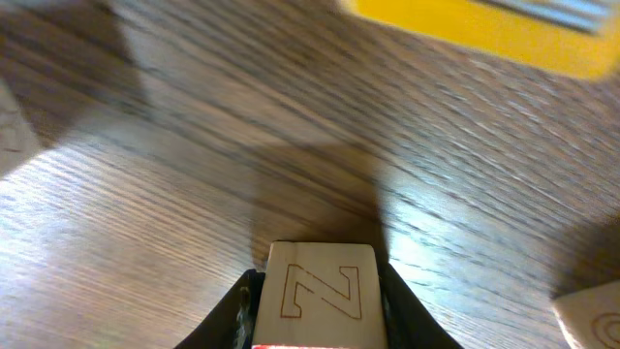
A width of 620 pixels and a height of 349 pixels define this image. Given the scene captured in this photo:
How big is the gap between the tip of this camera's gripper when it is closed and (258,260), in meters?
0.02

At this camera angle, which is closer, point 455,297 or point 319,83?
point 319,83

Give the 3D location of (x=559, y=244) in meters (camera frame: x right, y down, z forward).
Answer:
(0.070, 0.020, 0.088)

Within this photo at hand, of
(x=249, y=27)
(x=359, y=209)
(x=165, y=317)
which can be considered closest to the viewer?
(x=249, y=27)

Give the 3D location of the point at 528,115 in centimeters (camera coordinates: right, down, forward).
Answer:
(4.7, -1.3, 6.8)

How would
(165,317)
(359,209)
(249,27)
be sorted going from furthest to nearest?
(165,317)
(359,209)
(249,27)

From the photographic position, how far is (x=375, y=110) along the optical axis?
68 millimetres

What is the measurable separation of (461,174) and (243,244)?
6.2cm

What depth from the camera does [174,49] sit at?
0.06 metres

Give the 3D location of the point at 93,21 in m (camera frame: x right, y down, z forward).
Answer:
(-0.042, -0.030, 0.061)

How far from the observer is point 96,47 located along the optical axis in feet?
0.21

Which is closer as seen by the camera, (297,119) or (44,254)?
(297,119)

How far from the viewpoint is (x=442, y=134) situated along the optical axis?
0.07 metres

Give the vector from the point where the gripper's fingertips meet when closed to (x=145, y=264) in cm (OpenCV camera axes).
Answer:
(-5.1, -0.6, 0.4)

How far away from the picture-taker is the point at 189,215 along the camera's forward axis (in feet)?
0.28

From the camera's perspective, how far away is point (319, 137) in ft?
0.24

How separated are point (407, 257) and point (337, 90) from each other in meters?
0.06

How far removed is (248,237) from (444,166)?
0.183 ft

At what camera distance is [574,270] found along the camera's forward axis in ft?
0.31

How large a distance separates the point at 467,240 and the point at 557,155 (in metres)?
0.03

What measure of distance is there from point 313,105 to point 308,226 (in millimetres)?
35

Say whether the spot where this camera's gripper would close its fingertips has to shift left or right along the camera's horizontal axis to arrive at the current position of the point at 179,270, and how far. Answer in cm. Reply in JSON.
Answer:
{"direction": "left", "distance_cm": 4.1}

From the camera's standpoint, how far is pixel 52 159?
7.8 cm

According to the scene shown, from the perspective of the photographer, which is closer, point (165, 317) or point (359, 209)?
point (359, 209)

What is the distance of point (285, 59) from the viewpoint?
6.3 centimetres

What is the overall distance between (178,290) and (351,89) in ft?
0.28

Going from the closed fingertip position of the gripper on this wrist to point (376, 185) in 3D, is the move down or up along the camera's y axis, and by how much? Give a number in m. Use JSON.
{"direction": "up", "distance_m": 0.031}
